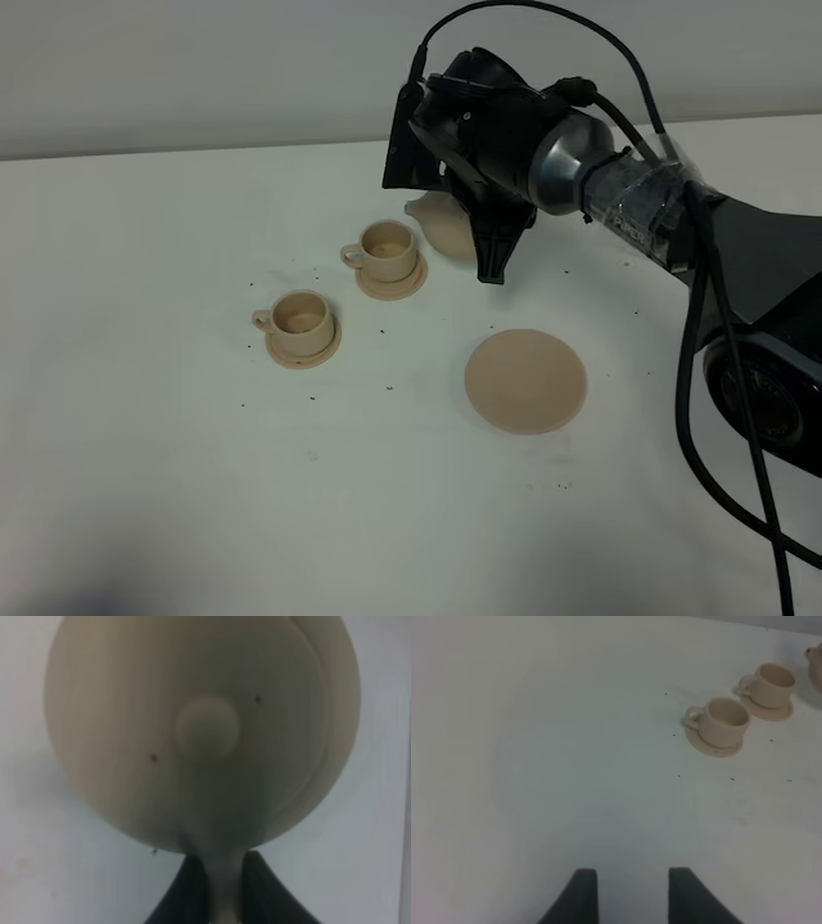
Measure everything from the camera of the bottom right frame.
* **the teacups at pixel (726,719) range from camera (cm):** 43
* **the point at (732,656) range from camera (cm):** 56
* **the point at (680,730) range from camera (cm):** 46
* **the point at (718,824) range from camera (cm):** 38
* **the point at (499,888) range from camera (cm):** 33
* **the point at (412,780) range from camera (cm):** 39
